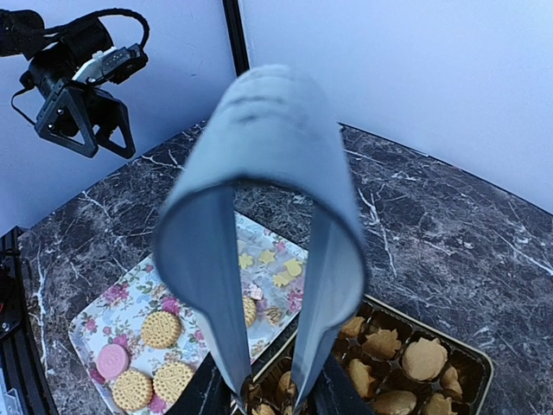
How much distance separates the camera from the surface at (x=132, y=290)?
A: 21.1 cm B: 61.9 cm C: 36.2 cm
C: 36.2 cm
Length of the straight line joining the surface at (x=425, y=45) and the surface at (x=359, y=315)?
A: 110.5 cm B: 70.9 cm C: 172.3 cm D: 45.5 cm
D: 45.5 cm
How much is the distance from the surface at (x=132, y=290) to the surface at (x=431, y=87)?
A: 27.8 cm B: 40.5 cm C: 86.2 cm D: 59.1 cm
D: 59.1 cm
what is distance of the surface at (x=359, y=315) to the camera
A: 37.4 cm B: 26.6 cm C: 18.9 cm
B: 26.6 cm
